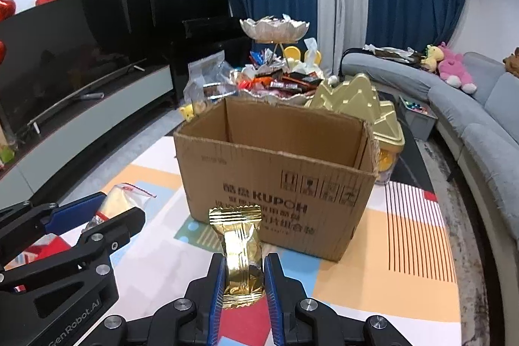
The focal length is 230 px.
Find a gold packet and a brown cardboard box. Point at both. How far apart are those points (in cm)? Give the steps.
Gold packet: pixel (235, 226), depth ≈ 13.0 cm
Brown cardboard box: pixel (303, 164), depth ≈ 21.9 cm
Gap across the image ≈ 7.8 cm
Depth gap = 21.9 − 13.0 = 8.9 cm
Distance = √(gap across the image² + depth gap²) = √(7.8² + 8.9²) = 11.8 cm
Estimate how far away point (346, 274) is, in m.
0.287
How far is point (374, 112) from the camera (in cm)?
35.3
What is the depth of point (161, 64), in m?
1.589
